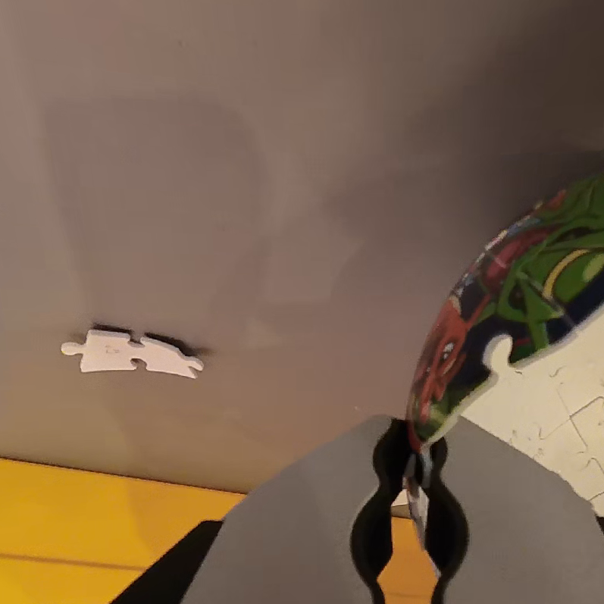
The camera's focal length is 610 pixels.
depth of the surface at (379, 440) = 0.110 m
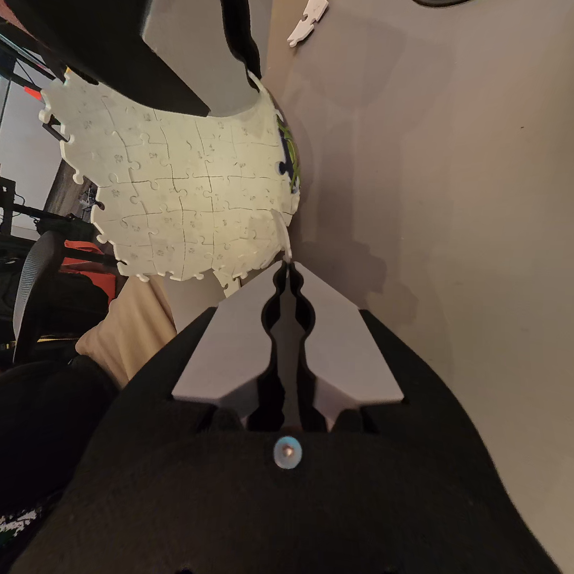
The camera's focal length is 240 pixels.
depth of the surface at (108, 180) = 0.155 m
